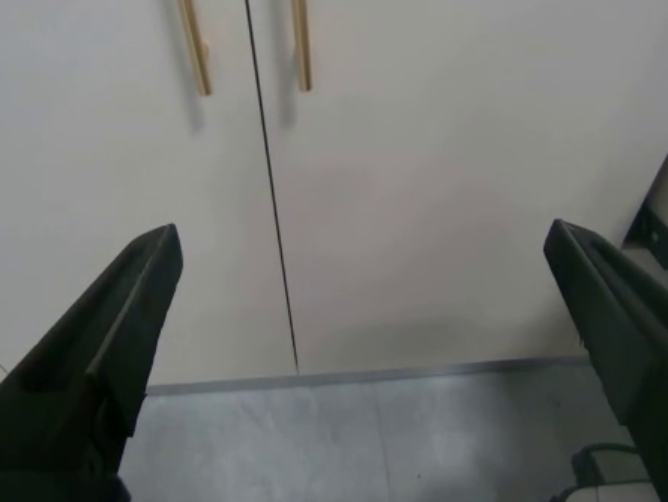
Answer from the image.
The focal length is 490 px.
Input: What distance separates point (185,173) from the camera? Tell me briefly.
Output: The camera sees point (185,173) at a depth of 0.462 m.
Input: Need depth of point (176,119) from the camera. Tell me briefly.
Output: Along the camera's viewing axis, point (176,119) is 0.424 m out.
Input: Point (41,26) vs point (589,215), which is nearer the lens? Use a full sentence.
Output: When point (41,26) and point (589,215) are compared by distance to the camera, the closer is point (41,26).
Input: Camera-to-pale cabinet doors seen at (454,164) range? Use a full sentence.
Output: The pale cabinet doors seen at (454,164) appear at a camera distance of 0.487 m.
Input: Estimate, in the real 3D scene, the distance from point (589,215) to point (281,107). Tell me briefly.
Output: The straight-line distance between point (589,215) and point (281,107) is 0.364 m.
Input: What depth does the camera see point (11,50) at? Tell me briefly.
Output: Along the camera's viewing axis, point (11,50) is 0.370 m out.
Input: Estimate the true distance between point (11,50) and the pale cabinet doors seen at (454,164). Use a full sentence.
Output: In the real scene, point (11,50) and the pale cabinet doors seen at (454,164) are separated by 0.387 m, point to point.
